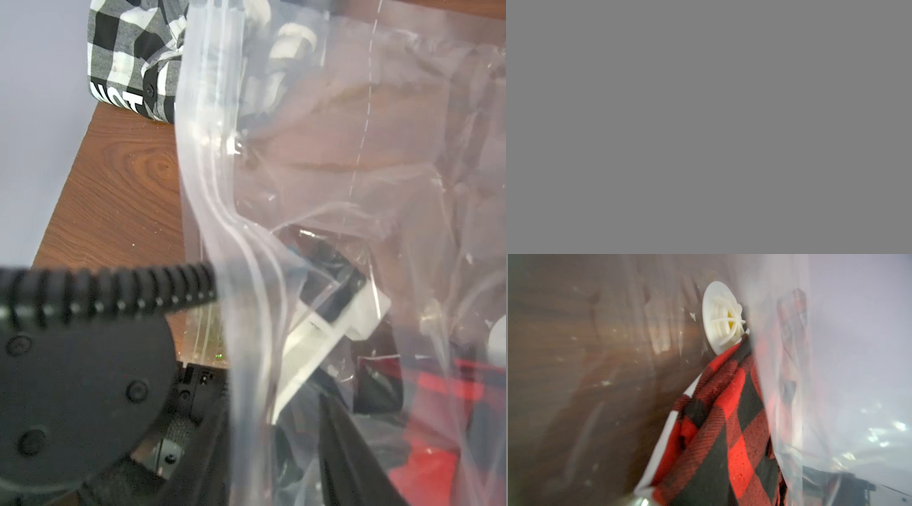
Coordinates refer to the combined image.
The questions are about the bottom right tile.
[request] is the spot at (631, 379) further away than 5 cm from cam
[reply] Yes.
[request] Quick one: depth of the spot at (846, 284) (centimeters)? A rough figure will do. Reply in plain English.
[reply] The spot at (846, 284) is at a depth of 41 cm.
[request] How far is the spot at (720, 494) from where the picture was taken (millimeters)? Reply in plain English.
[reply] The camera sees the spot at (720, 494) at a depth of 65 mm.
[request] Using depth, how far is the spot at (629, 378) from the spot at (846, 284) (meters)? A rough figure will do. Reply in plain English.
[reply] The estimated distance from the spot at (846, 284) to the spot at (629, 378) is 0.61 m.
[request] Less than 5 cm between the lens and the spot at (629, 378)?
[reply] No.
